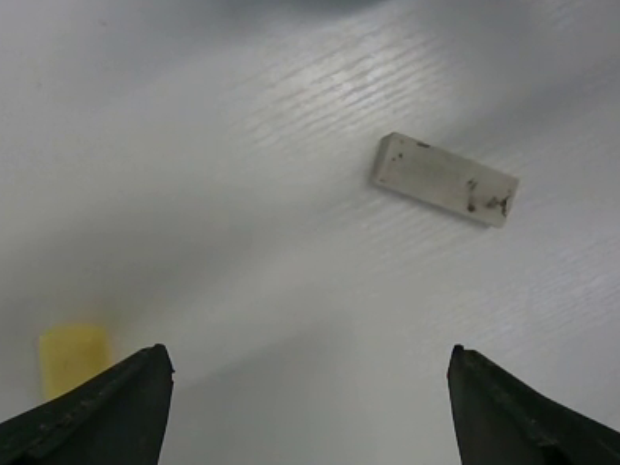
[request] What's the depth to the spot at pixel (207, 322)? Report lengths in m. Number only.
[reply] 0.239
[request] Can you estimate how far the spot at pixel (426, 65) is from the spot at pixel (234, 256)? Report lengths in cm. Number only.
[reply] 10.3
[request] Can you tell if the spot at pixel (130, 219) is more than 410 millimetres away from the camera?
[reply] No.
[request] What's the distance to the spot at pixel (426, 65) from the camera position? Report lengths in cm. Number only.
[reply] 24.0
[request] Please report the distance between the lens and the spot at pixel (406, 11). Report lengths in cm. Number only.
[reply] 23.7
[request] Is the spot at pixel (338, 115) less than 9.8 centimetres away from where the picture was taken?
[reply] No.
